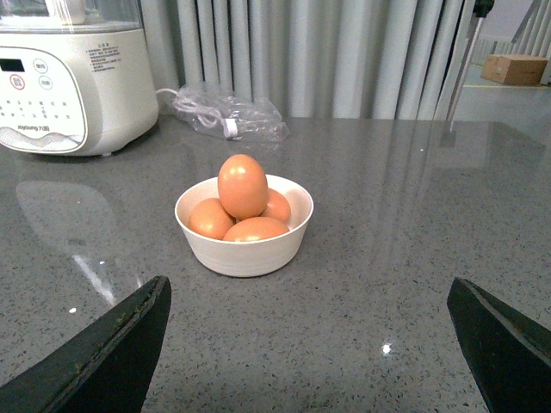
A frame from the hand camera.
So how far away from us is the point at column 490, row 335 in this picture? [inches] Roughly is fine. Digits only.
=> 3
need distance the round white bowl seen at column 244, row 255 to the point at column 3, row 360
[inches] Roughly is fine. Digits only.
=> 7
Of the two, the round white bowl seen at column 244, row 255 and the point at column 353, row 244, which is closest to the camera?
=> round white bowl seen at column 244, row 255
